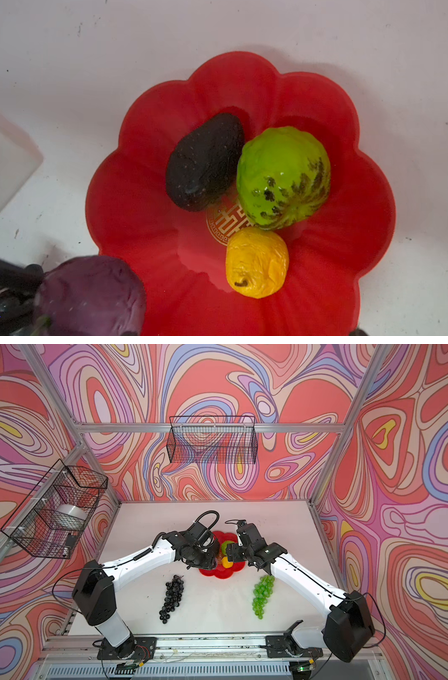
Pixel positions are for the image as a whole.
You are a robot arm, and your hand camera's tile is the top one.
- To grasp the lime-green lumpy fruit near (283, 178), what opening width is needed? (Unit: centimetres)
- 7.0 centimetres
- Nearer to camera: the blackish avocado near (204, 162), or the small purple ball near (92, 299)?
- the small purple ball
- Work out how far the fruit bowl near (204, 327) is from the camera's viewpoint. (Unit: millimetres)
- 236 millimetres
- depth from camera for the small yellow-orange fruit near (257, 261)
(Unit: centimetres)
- 20.8 centimetres
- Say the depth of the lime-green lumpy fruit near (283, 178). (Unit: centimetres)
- 19.4 centimetres
